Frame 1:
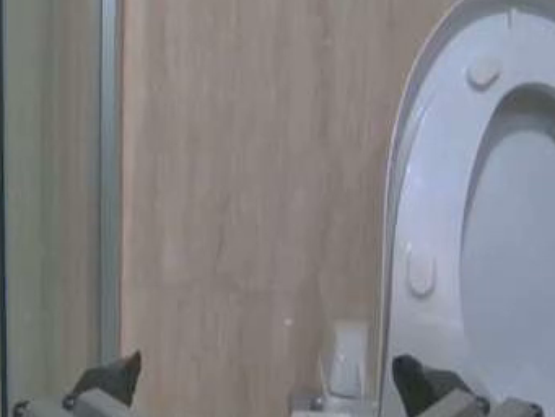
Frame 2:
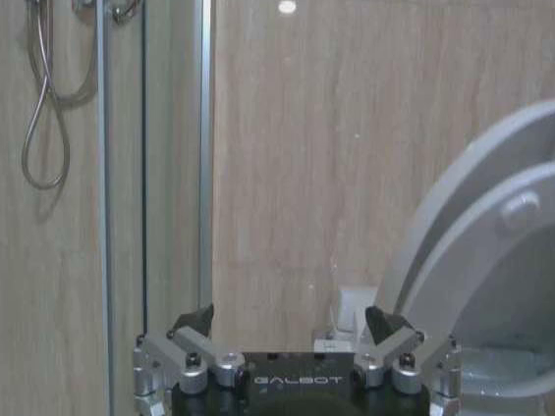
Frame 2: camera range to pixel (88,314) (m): 1.010
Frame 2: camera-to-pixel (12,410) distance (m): 1.021
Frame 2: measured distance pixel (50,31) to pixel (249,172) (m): 0.674
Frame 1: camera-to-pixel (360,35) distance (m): 0.946
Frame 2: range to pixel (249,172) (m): 0.973
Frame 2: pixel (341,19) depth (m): 0.913
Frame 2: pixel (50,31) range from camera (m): 0.952
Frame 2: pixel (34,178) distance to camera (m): 0.983
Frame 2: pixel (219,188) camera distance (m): 0.984
